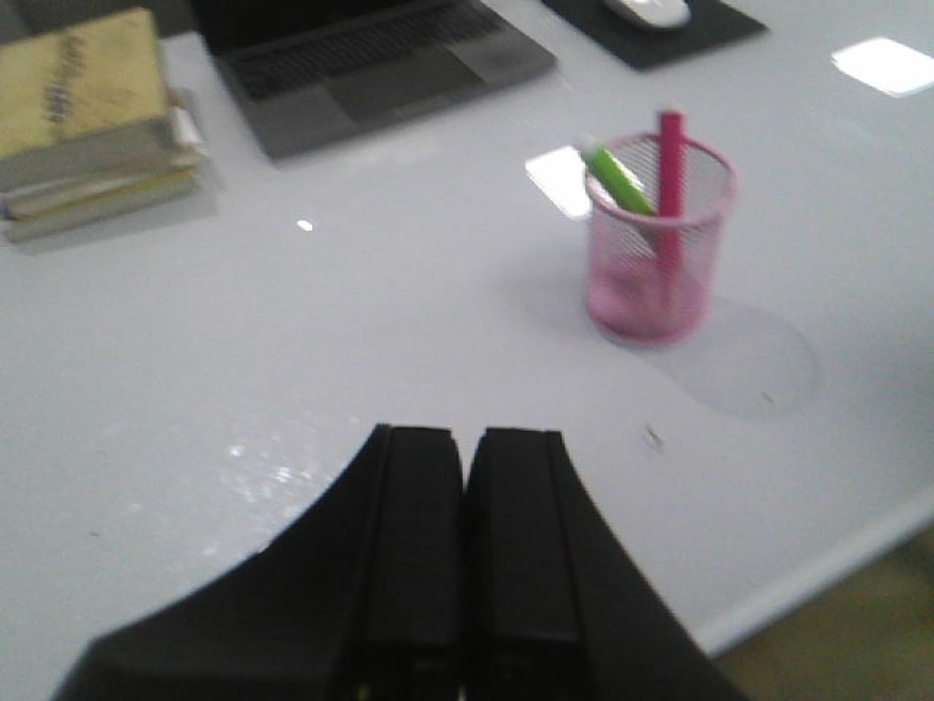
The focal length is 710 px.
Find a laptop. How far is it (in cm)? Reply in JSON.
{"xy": [318, 72], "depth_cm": 71.9}
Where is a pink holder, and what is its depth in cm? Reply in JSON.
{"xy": [647, 298], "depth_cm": 43.1}
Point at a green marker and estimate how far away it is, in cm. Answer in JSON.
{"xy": [599, 159], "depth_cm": 40.5}
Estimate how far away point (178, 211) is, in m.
0.591
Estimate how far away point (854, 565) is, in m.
0.356
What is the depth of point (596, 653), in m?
0.068
